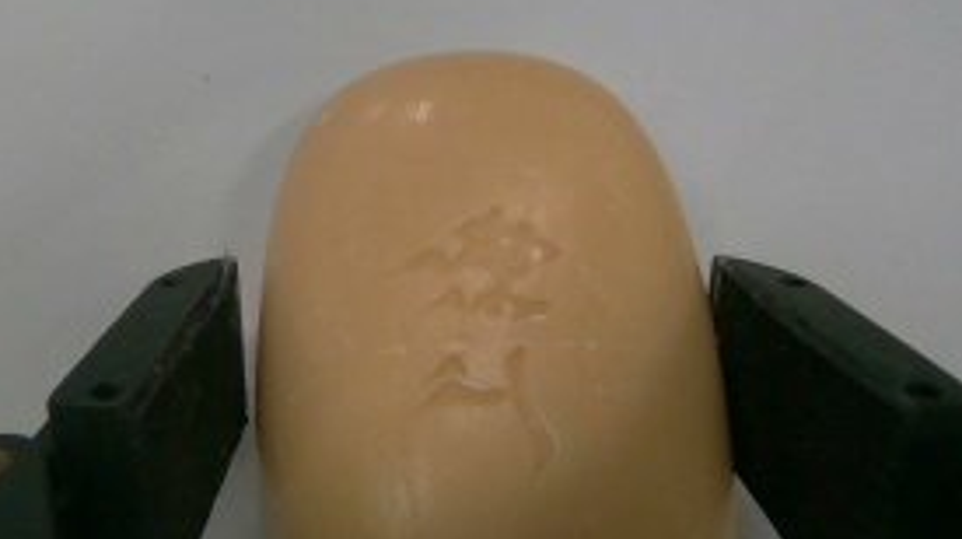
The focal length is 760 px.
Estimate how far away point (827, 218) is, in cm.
12.0
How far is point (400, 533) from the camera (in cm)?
7.2
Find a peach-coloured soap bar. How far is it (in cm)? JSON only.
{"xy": [491, 414], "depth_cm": 7.5}
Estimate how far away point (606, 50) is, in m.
0.13
